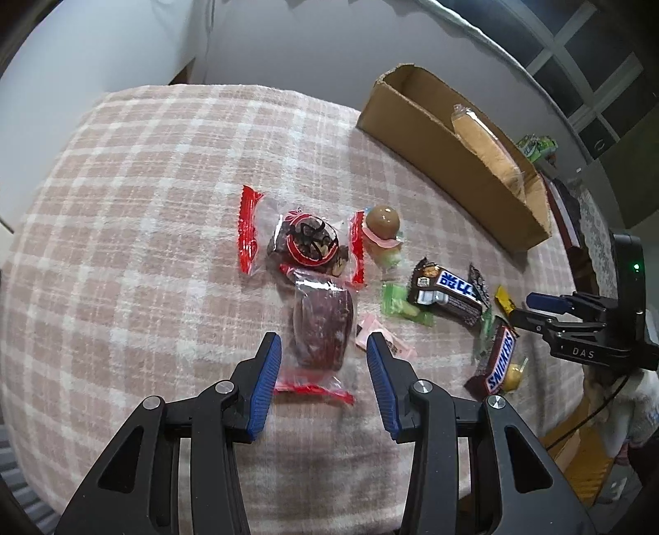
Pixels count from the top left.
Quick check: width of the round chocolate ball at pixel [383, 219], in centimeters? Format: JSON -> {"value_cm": 2.7}
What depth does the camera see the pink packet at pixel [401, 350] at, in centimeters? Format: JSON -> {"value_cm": 16.5}
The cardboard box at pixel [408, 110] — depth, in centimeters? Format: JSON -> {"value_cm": 19.1}
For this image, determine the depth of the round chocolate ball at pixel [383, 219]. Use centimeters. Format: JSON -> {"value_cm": 18.3}
